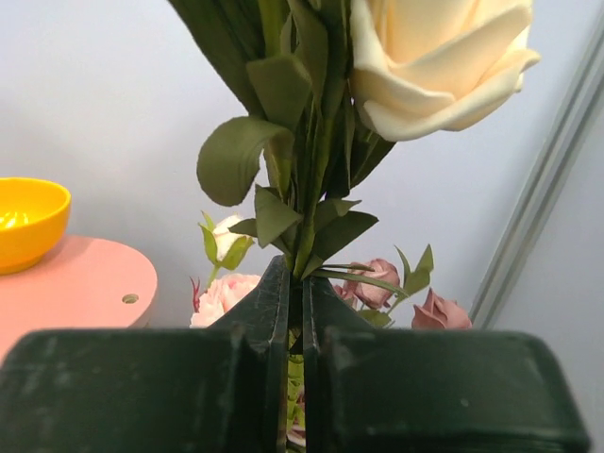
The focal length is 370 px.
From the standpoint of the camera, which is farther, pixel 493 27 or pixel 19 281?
pixel 19 281

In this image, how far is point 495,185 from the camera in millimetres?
508

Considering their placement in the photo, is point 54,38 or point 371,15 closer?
point 371,15

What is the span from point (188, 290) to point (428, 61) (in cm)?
52.6

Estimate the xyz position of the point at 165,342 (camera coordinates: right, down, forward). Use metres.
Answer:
(-0.013, 0.011, 0.034)

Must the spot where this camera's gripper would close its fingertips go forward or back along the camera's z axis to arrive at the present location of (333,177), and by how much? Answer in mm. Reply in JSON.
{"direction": "back", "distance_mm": 42}

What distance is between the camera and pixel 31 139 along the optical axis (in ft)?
1.42

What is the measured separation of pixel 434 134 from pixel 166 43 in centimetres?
33.5

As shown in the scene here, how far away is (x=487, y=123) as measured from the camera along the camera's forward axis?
1.534ft

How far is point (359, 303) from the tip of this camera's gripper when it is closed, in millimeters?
166

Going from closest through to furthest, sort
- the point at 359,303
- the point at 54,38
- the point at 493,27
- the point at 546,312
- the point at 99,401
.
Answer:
the point at 99,401
the point at 493,27
the point at 359,303
the point at 54,38
the point at 546,312

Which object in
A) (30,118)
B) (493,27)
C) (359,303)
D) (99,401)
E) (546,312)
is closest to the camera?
(99,401)

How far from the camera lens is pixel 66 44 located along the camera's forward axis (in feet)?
1.29

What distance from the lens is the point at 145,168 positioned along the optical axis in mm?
460

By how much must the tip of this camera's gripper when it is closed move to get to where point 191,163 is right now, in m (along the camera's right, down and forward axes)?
(-0.137, -0.096, 0.311)

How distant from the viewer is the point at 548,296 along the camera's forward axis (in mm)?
474

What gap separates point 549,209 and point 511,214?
51 mm

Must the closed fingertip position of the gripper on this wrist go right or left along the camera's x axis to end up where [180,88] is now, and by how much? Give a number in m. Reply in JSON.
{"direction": "left", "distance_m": 0.138}

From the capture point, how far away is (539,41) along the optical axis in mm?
427

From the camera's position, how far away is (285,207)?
0.10m

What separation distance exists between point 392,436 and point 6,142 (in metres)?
0.55

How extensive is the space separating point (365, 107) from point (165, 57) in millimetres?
394

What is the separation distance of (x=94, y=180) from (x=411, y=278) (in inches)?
15.68

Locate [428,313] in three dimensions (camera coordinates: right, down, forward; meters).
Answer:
(0.088, 0.061, 0.257)

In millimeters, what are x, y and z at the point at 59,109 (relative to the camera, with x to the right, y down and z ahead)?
(-280, -133, 420)

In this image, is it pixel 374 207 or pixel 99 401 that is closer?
pixel 99 401

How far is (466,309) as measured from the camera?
607 mm
